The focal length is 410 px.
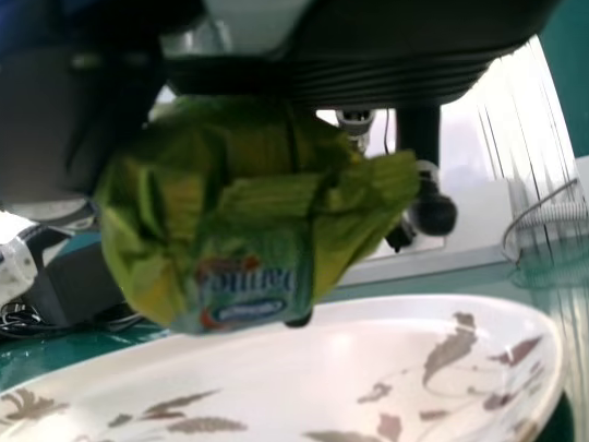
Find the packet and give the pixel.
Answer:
(255,217)

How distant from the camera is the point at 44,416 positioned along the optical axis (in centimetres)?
18.6

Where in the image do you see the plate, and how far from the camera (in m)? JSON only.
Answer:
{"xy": [457, 392], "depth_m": 0.137}

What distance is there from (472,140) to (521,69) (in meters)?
0.126

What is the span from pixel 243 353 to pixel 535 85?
0.510 meters

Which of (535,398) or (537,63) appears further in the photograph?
(537,63)

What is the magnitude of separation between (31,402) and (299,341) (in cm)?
18.4

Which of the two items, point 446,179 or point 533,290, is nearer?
point 533,290

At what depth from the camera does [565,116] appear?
474mm

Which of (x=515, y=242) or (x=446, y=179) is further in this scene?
(x=446, y=179)

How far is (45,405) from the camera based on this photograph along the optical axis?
201 mm

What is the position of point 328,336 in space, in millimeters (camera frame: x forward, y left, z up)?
(285, -24, -82)

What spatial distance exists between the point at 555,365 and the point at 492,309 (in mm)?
106

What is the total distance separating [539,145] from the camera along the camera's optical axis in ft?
1.635

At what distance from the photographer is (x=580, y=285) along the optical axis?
0.862ft

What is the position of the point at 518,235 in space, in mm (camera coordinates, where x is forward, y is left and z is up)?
(464, -277, -18)

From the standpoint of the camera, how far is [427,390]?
0.483 ft

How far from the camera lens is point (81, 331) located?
59.1cm

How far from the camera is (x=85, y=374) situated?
0.819 ft
